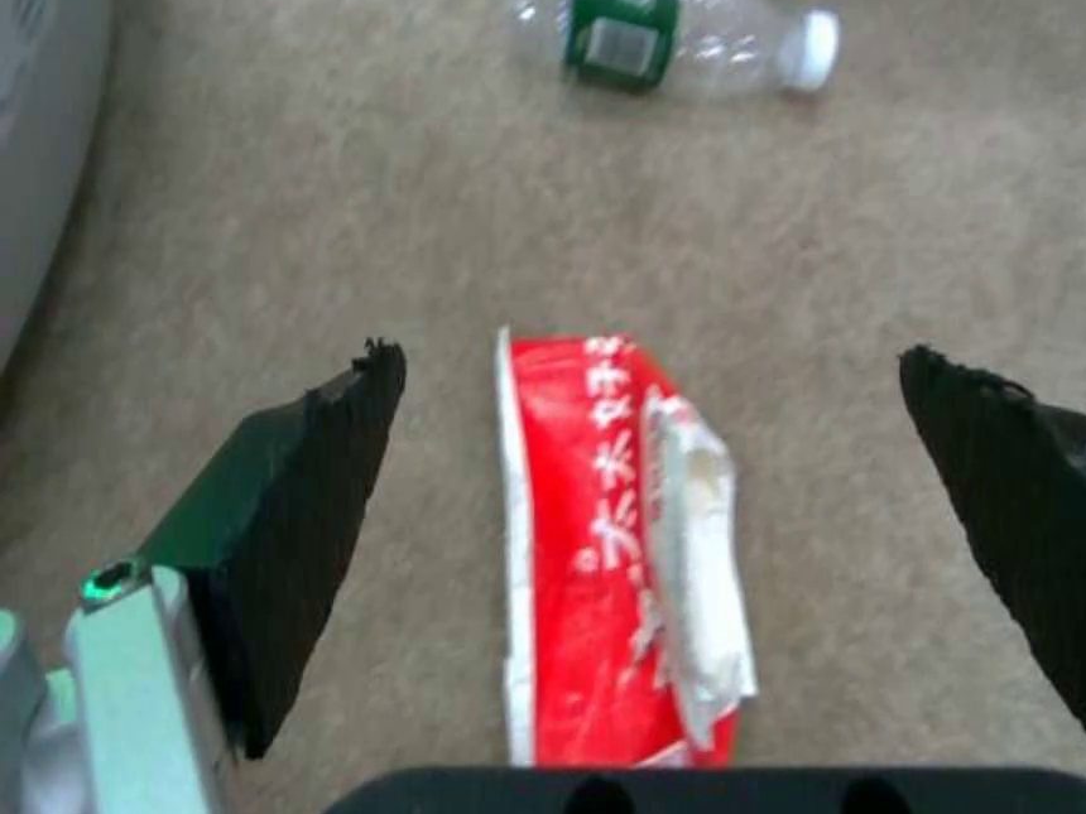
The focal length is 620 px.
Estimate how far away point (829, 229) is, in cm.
34.3
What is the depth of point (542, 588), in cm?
24.2
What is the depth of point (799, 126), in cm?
36.4
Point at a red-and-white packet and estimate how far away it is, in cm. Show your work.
Position in the image: (600, 611)
Opposite edges: (507, 550), (730, 544)
Size in pixels = sqrt((730 - 507)^2 + (550 - 544)^2) = 223 px
True size: about 8.7 cm
Depth = focal length * true size / size in pixels = 620 * 8.7 / 223 = 24.2 cm
